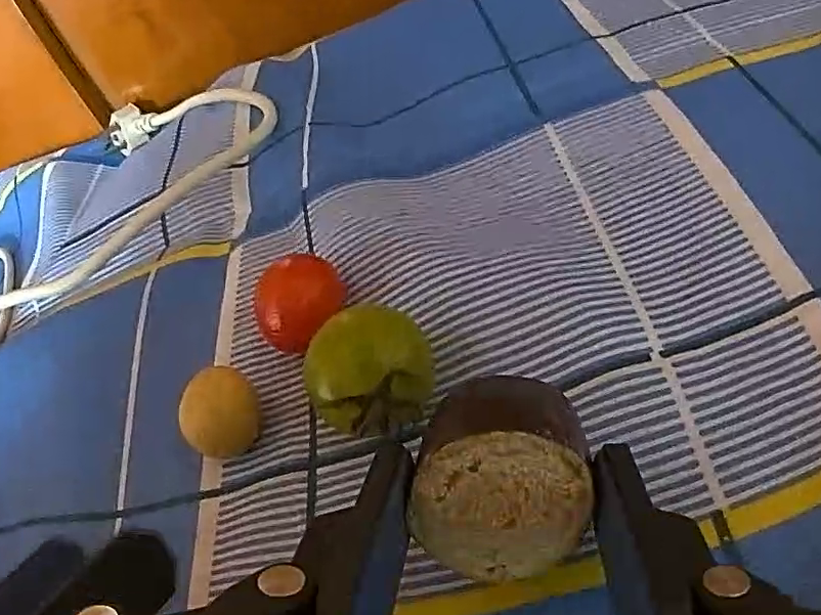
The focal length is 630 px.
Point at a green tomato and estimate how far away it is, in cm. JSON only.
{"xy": [370, 370], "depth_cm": 14.3}
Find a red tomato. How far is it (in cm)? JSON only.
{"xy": [296, 296], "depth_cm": 17.8}
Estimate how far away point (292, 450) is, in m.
0.17
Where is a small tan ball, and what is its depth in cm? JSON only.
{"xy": [216, 402], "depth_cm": 16.3}
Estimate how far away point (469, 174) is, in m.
0.22
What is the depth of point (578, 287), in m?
0.17
